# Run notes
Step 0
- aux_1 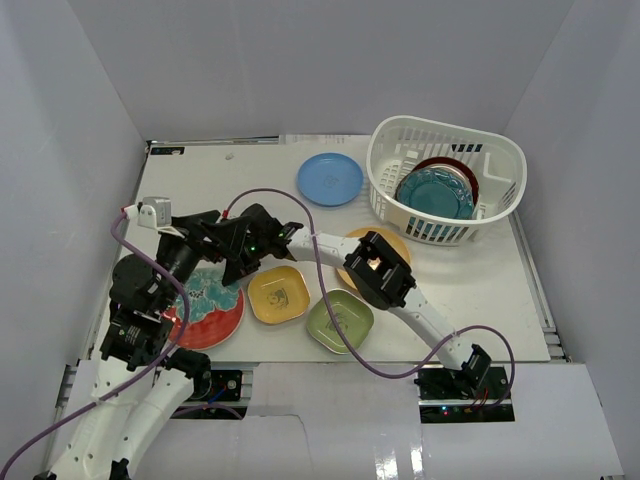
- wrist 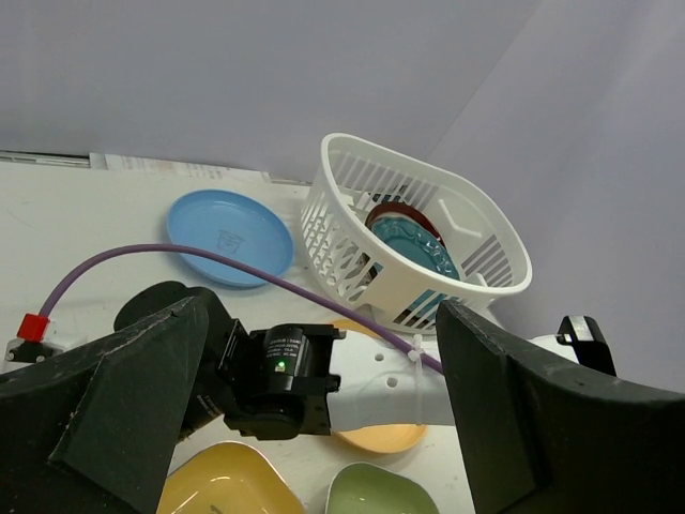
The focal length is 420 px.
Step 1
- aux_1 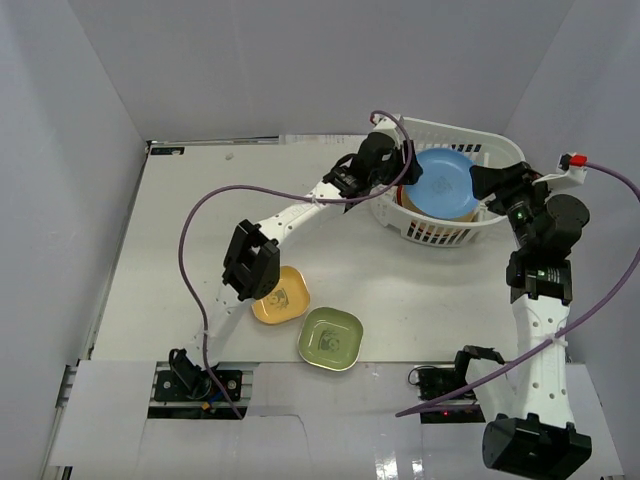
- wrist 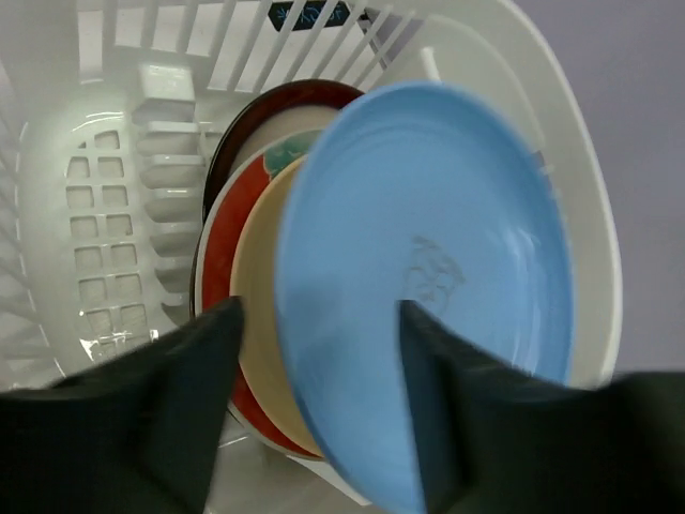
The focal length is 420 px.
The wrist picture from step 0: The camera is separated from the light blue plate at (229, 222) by 686 millimetres.
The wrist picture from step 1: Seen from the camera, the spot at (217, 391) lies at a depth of 115 millimetres.
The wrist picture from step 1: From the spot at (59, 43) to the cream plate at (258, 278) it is 179 millimetres.
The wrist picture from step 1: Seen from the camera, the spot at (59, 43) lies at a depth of 238 millimetres.
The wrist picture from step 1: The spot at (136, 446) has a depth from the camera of 69 millimetres.
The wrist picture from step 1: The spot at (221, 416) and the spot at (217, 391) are 9 millimetres apart.
